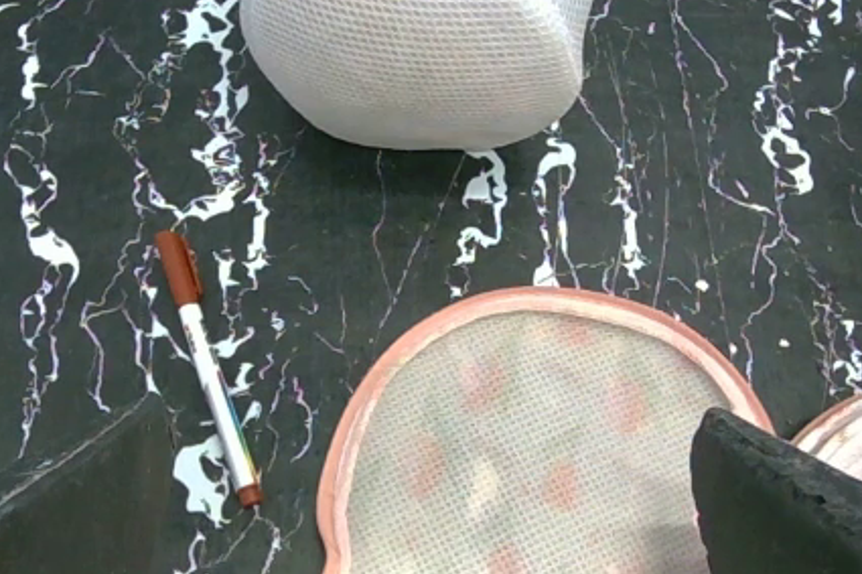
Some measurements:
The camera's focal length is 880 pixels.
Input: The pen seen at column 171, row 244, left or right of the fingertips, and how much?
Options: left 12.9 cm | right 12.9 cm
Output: left 12.9 cm
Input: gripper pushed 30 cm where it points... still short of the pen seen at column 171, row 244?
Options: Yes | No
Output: No
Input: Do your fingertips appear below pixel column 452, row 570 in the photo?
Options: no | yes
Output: no
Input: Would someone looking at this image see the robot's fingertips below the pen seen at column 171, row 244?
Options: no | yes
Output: yes
